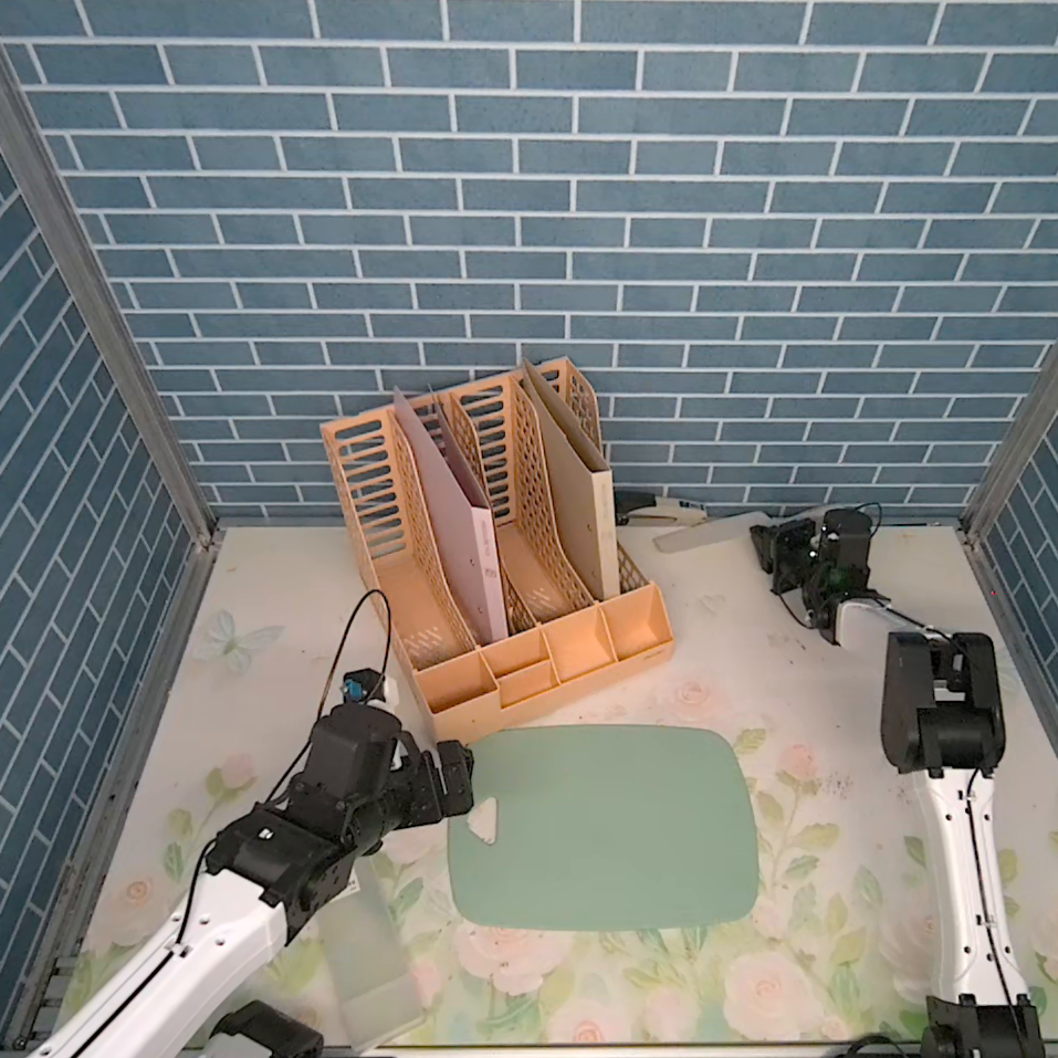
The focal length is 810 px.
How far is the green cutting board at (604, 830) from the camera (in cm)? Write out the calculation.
Edge pixels: (604, 725), (604, 934)
Physical size: about 24.8 cm
Size in the image = 934 - 725 = 209 px
Distance from the camera = focal length * physical size / size in the image = 810 * 24.8 / 209 = 96.1 cm
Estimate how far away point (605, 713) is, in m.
1.026
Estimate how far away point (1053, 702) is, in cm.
109.6
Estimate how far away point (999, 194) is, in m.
0.904
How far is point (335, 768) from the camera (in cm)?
60.7
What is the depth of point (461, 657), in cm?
96.0
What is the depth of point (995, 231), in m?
0.931
